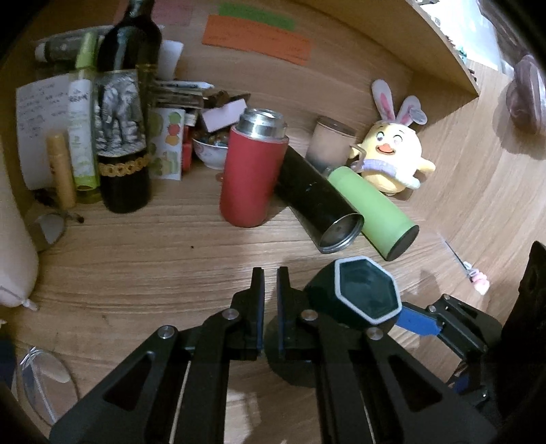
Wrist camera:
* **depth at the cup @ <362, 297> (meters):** 0.097
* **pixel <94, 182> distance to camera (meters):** 0.187
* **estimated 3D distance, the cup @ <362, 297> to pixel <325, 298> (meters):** 0.021
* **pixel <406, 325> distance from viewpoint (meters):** 0.115
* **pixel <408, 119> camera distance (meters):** 0.398
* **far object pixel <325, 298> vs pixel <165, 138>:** pixel <165, 138>
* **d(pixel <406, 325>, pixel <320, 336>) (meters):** 0.101
